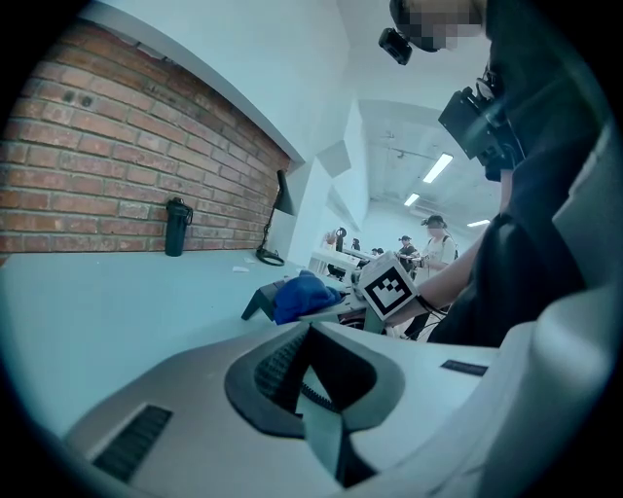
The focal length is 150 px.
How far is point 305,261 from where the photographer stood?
125.1cm

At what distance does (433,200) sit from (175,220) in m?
6.230

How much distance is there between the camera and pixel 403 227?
435.9 cm

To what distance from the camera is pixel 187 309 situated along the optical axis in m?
0.246

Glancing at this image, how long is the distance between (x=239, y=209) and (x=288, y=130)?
508 mm

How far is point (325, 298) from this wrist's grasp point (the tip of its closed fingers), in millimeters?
133

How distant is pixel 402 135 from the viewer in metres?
2.229

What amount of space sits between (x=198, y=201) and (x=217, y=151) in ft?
0.786

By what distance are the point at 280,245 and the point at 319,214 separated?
0.461 meters

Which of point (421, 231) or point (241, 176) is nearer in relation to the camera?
point (241, 176)

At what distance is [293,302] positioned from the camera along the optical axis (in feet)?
0.721

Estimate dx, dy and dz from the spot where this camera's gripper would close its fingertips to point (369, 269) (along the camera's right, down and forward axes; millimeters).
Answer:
(81, -19, 108)

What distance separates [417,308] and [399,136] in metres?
3.520

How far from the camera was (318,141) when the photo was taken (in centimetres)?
89.6

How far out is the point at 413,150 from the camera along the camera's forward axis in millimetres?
2497

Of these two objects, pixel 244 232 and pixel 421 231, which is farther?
pixel 421 231

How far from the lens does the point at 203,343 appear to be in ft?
0.627

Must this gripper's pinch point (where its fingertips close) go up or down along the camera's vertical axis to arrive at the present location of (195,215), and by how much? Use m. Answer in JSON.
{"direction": "up", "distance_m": 0.192}

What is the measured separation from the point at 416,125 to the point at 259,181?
9.911ft

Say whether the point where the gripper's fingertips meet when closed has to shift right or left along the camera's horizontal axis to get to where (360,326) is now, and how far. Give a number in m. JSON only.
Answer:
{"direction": "right", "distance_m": 0.070}

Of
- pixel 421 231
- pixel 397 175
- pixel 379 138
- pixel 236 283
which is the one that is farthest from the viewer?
pixel 421 231

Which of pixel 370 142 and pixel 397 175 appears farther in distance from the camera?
pixel 397 175

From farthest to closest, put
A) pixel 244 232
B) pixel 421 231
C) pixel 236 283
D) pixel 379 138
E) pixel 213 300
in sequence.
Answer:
1. pixel 421 231
2. pixel 379 138
3. pixel 244 232
4. pixel 236 283
5. pixel 213 300

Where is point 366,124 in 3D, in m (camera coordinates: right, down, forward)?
(1.064, -2.420, 2.271)

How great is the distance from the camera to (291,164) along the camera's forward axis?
97.8cm

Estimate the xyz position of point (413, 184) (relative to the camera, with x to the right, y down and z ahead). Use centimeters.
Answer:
(311.3, -195.4, 379.6)

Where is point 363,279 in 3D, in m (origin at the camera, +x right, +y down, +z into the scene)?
(0.072, 0.045, 0.197)
